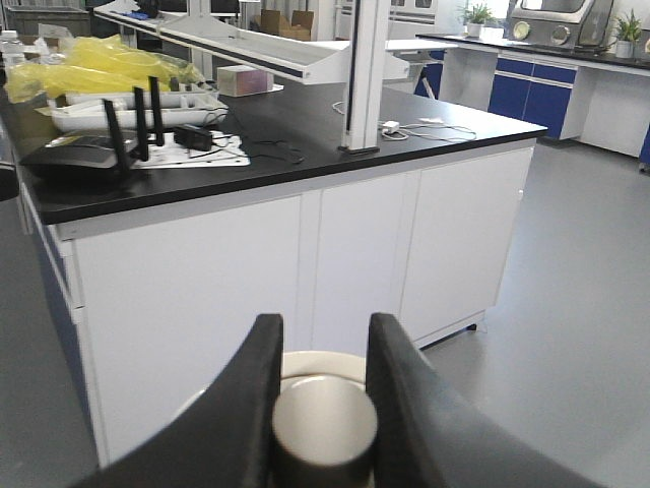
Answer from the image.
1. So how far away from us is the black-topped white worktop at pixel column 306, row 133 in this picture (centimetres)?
142 cm
